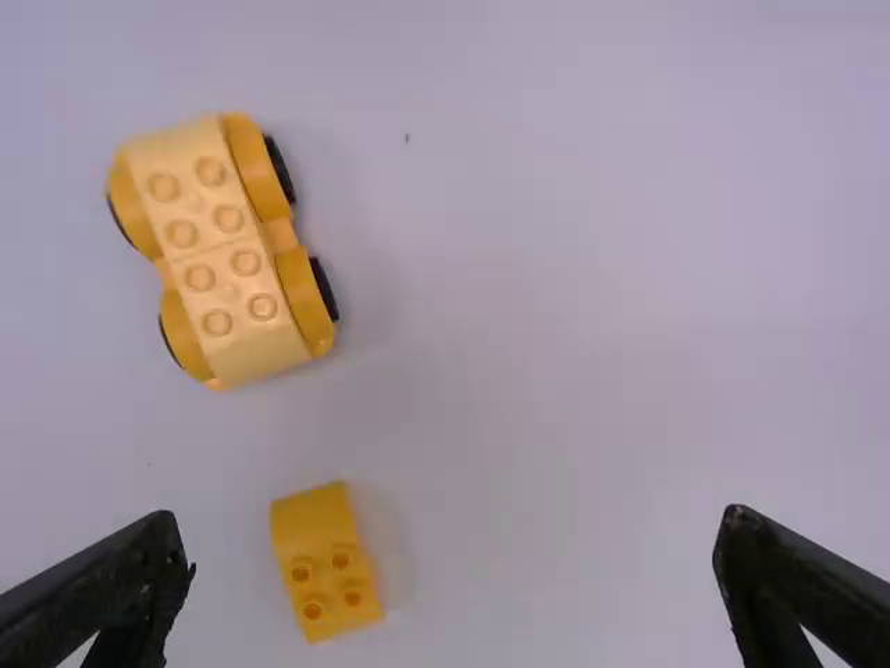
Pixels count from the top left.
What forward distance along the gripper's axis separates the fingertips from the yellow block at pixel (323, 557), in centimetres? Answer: 8.1 cm
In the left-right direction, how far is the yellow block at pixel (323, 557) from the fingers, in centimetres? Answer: left by 4.8 cm
